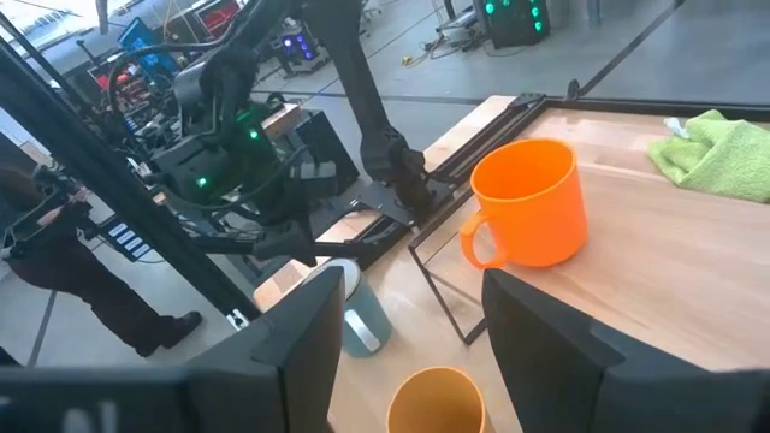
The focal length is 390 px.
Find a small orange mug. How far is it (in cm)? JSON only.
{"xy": [525, 179], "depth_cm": 37.0}
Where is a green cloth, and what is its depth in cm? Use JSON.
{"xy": [715, 162], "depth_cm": 49.8}
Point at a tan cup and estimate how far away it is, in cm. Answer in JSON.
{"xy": [437, 404], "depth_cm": 36.3}
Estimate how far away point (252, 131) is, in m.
0.433
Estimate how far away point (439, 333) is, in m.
0.530
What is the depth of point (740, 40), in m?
2.182
